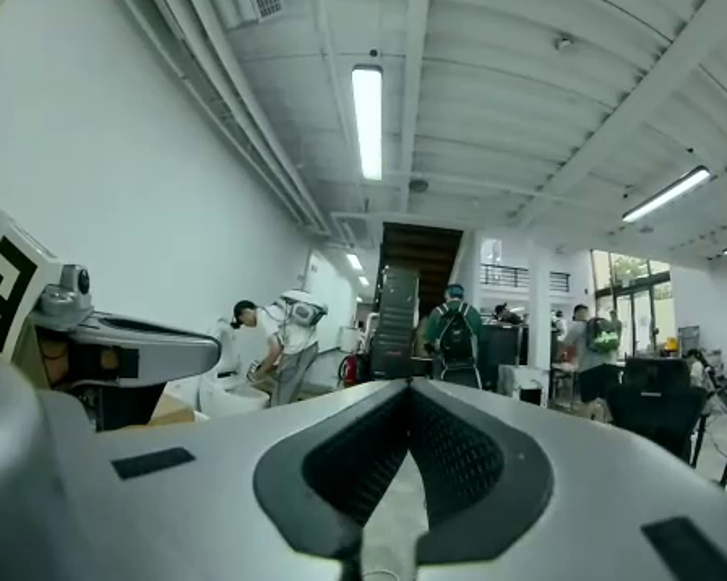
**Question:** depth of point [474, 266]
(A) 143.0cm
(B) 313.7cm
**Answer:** B

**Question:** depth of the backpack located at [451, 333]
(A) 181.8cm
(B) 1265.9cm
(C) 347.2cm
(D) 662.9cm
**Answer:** A

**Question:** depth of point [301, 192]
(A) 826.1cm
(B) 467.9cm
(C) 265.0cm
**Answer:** C

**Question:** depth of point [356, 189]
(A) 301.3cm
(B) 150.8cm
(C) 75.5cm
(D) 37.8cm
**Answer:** A

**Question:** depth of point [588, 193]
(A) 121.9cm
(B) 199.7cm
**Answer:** B

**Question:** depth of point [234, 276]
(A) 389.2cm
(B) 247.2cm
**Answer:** B

